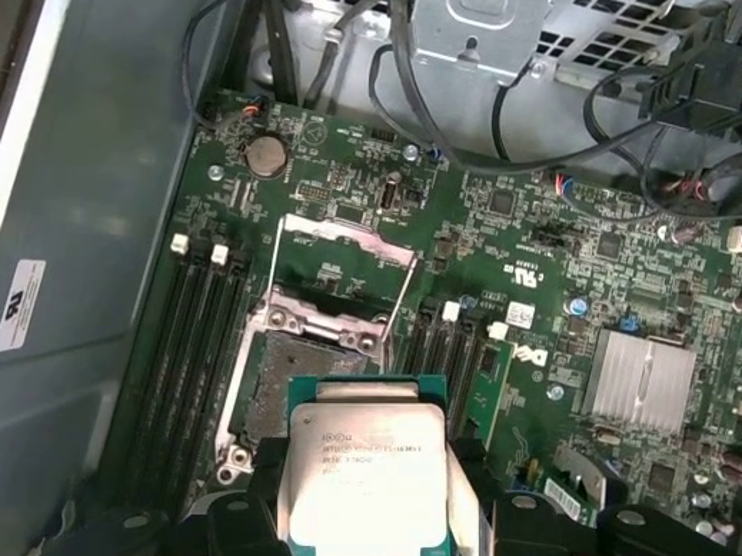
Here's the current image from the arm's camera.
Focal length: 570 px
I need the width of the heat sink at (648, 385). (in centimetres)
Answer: 4.7 cm
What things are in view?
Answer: A gripper holding a processor, a green circuit board with an open socket, memory slots, a coin battery, a finned metal block, cables and a metal case.
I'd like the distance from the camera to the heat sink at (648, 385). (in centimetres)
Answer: 27.3 cm
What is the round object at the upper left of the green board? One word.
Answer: Battery
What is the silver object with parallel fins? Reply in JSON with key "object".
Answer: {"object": "heat sink"}
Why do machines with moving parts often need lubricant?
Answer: Lubricant reduces friction and wear between surfaces that rub together.
